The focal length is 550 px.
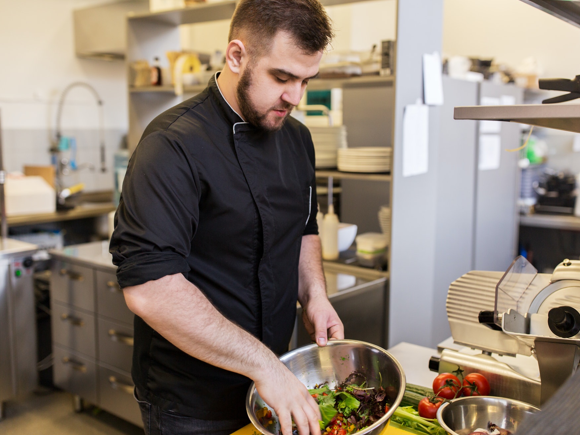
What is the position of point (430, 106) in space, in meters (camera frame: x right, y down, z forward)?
(0.65, -0.52, 2.56)

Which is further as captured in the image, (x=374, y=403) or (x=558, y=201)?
(x=558, y=201)

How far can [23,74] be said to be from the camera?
4.49 metres

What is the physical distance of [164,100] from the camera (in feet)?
11.4

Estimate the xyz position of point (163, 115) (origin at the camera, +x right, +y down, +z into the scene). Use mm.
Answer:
(-298, -242, 1314)

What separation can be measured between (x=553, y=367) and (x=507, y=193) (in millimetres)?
3262

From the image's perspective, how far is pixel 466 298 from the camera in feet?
5.00

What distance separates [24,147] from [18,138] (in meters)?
0.08

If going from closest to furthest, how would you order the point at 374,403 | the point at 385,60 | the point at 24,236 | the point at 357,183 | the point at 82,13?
the point at 374,403, the point at 385,60, the point at 357,183, the point at 24,236, the point at 82,13

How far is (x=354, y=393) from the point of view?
1250 millimetres

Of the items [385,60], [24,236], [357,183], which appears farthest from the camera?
[24,236]

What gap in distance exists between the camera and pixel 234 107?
135 cm

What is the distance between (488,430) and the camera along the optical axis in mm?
1206

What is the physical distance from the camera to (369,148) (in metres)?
2.43

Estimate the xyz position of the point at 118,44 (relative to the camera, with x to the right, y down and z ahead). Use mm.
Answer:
(-1402, -1409, 4549)

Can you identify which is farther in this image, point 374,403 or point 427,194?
point 427,194

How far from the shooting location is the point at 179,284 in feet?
3.74

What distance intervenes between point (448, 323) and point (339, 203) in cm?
103

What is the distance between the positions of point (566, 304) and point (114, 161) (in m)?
4.23

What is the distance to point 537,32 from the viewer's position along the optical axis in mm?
5390

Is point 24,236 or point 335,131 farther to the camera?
point 24,236

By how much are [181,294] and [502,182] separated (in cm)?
352

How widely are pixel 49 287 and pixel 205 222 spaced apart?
8.87 feet
